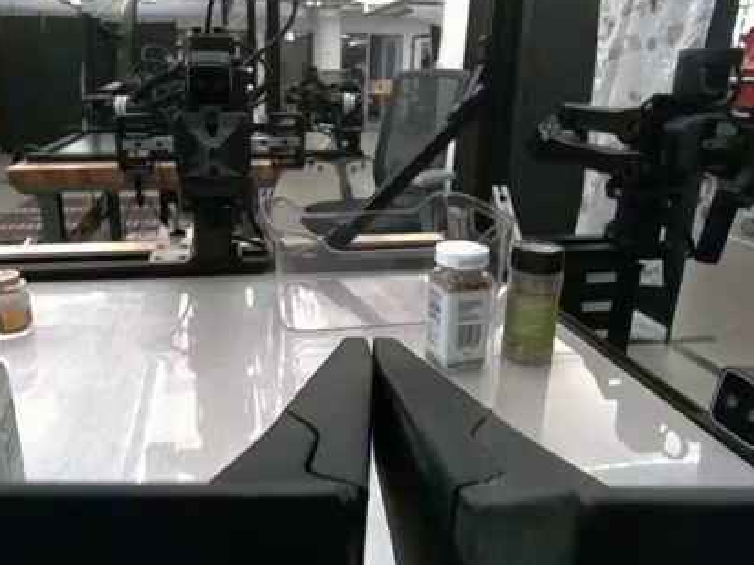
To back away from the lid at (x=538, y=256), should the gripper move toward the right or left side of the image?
left
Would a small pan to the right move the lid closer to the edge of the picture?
no
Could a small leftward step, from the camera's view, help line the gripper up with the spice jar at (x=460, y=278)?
no
